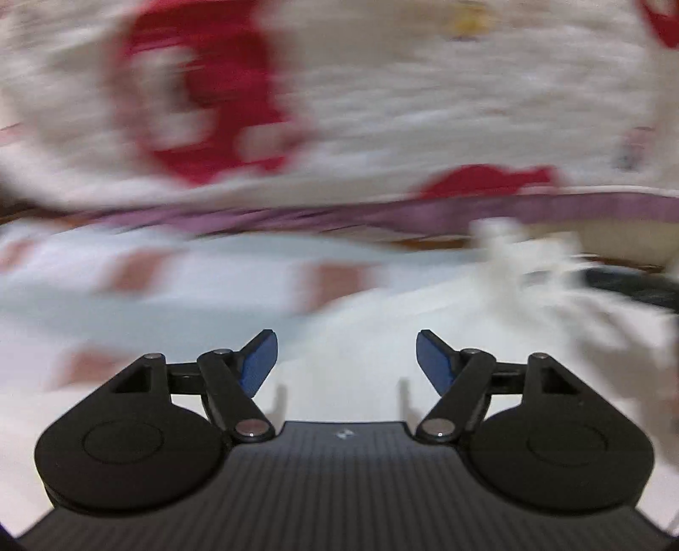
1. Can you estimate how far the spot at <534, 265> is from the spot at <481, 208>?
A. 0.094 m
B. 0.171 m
A
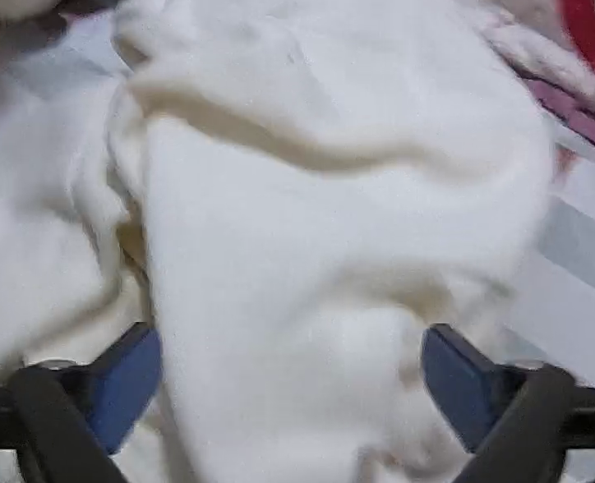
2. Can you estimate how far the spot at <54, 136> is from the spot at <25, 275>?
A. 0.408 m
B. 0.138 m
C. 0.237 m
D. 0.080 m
D
